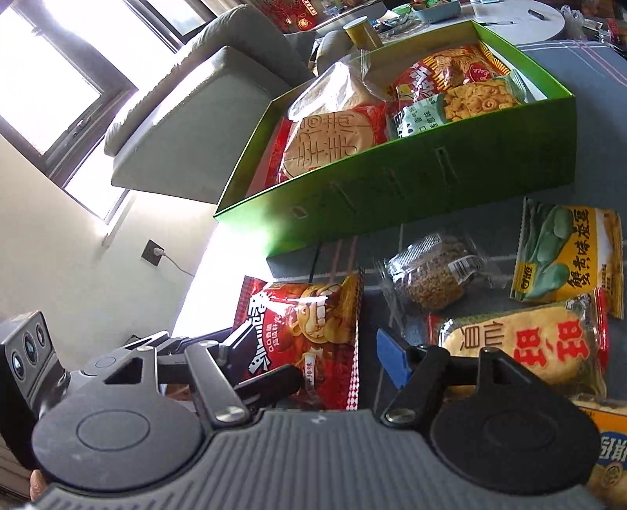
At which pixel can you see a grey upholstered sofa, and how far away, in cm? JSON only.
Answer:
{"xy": [188, 117], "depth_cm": 48.7}

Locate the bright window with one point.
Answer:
[51,86]

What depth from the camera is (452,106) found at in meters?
0.17

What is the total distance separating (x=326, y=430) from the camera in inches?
2.03

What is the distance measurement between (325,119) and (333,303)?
0.15 m

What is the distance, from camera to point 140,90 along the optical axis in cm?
54.1

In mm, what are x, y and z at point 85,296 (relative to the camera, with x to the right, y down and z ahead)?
(-806, 123, 773)

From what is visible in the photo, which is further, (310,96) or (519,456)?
(310,96)

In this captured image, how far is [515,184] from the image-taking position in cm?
15.1

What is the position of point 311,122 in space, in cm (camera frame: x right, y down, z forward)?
(-0.4, -11.6, 22.5)

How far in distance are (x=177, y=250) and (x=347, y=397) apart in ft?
3.91

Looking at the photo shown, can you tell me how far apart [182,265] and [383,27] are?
1.21 meters

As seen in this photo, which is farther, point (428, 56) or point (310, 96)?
point (310, 96)

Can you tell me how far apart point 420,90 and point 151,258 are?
1.12 meters

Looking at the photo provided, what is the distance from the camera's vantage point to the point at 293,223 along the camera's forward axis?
0.735 ft

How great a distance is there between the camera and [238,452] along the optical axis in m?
0.04

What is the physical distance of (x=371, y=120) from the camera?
21.7 centimetres

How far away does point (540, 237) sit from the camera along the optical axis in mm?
127
